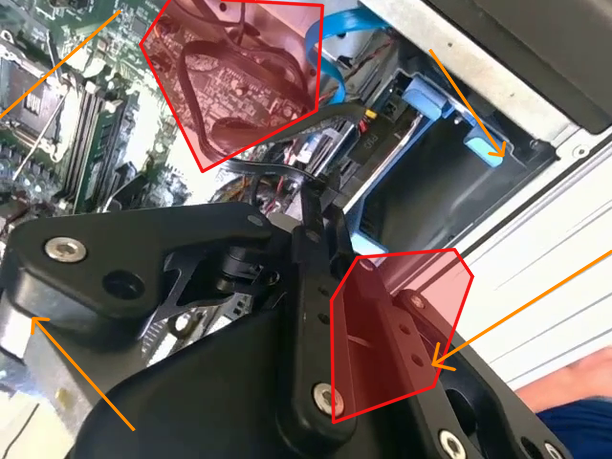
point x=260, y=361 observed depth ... 3.0 in
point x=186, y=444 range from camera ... 2.2 in
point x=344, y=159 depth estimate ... 6.5 in
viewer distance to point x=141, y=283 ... 3.0 in
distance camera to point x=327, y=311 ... 3.5 in
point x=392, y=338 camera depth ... 3.5 in
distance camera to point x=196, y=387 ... 2.6 in
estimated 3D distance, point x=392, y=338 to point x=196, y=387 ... 1.8 in
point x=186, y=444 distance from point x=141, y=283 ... 1.3 in
